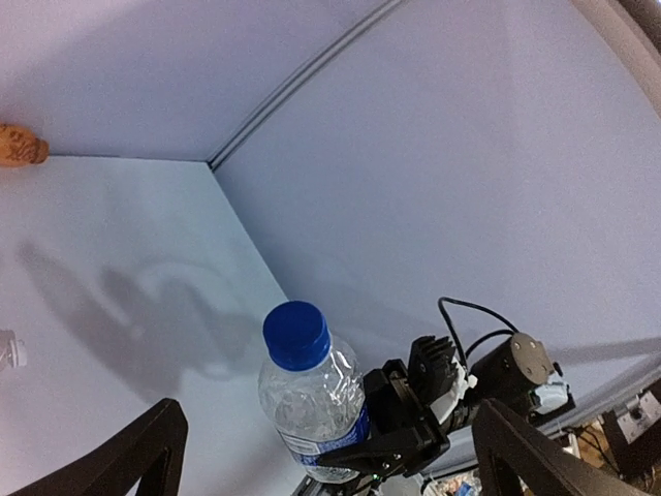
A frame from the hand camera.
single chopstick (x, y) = Can't see any single chopstick.
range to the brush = Not in this picture.
